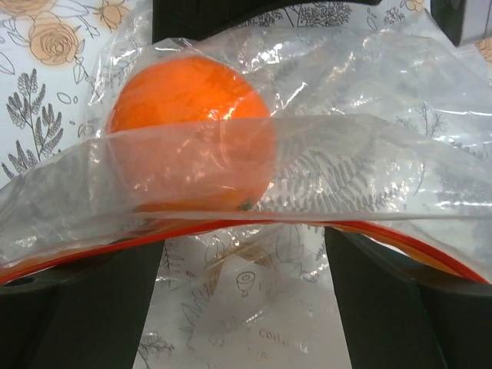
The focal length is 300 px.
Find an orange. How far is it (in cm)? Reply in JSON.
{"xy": [214, 163], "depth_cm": 12.5}
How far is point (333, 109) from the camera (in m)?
0.191
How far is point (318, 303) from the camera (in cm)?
17.4
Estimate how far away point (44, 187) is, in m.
0.157
